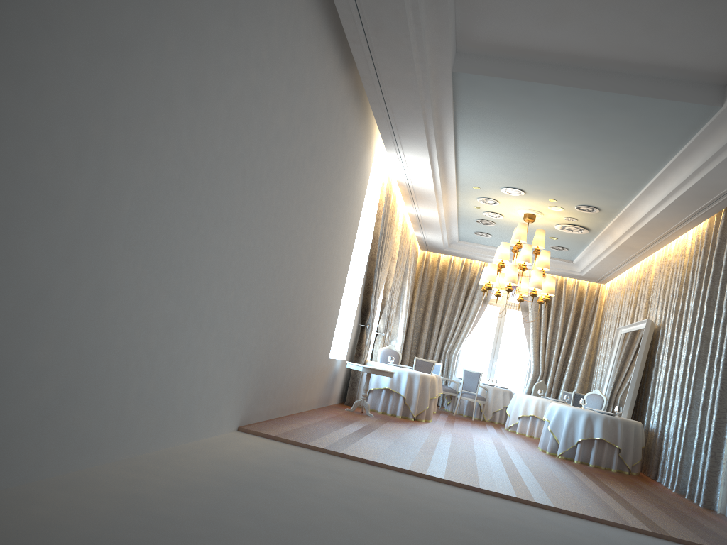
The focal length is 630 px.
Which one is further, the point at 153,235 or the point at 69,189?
the point at 153,235

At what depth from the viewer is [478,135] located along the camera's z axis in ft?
29.4

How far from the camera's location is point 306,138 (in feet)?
21.3

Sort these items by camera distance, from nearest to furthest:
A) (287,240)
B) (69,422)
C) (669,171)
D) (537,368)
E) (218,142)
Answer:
(69,422), (218,142), (287,240), (669,171), (537,368)

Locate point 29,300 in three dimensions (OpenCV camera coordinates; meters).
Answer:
(-1.57, 0.13, 2.95)

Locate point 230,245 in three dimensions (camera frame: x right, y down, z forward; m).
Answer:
(-1.08, -0.22, 5.12)

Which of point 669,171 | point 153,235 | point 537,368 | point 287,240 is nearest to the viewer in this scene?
point 153,235

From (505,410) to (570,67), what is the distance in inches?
394

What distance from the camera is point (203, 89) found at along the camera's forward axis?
4183 mm

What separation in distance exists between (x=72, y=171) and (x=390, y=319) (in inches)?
438

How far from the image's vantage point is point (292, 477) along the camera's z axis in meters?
4.64

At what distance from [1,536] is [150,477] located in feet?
4.44

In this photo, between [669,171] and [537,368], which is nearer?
[669,171]

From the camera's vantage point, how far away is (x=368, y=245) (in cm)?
1119

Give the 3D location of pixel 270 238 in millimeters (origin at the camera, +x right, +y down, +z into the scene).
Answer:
(-887, -323, 6029)

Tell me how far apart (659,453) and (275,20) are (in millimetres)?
8794

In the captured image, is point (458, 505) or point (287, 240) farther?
point (287, 240)

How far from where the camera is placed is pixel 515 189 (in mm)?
10984

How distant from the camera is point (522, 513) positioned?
5.20 meters

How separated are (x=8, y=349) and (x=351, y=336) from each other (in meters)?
8.37

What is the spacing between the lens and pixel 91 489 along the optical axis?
3326 mm

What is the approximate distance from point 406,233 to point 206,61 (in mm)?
10251

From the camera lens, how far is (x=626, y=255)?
42.4ft
